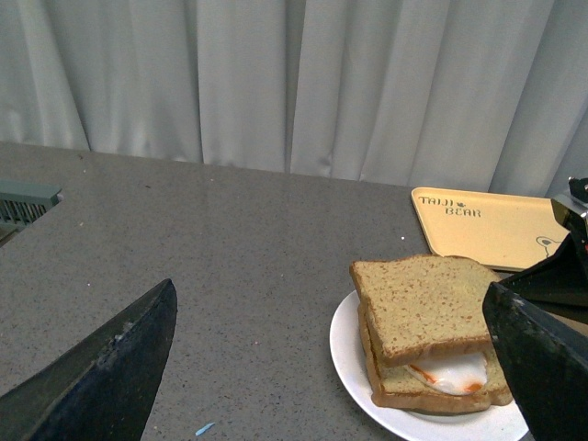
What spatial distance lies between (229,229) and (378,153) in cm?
32.4

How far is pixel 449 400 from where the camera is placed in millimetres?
318

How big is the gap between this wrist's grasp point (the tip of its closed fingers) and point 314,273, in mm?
400

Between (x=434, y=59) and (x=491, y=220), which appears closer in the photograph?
(x=434, y=59)

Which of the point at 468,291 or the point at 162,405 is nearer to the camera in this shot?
the point at 162,405

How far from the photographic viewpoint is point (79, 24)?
2.144 ft

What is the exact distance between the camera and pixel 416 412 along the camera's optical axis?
0.330 m

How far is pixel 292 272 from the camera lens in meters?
0.497

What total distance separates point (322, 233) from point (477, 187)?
1.141 feet

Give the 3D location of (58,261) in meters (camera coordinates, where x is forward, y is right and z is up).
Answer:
(0.486, -0.314, -0.047)

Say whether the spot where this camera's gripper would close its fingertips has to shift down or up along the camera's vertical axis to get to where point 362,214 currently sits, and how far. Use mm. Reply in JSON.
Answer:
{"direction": "up", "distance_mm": 38}

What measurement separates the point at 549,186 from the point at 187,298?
0.701 m

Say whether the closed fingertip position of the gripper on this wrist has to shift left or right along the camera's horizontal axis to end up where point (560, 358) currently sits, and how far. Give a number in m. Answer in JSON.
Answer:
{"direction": "right", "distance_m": 0.043}

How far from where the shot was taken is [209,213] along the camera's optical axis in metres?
0.610

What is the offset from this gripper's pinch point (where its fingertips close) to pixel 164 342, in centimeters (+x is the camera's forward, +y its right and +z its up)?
(-1.1, -4.2, -1.1)

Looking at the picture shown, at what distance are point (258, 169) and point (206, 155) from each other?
11.3 cm

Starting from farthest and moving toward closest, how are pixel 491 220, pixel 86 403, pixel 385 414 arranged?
1. pixel 491 220
2. pixel 385 414
3. pixel 86 403

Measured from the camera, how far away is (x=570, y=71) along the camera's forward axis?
58.8 cm

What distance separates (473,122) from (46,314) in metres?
0.702

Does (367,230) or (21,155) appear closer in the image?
(367,230)

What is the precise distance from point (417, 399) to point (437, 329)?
6.2 cm

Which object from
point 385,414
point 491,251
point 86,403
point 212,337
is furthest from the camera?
point 491,251

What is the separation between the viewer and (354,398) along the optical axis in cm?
31.7

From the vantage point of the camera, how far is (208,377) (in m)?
0.355

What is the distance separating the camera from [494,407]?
32.8 cm

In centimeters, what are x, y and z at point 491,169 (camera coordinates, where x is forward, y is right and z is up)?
(68.7, 37.2, 10.6)

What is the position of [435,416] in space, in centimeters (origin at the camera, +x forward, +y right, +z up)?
(32.8, 12.8, -17.2)
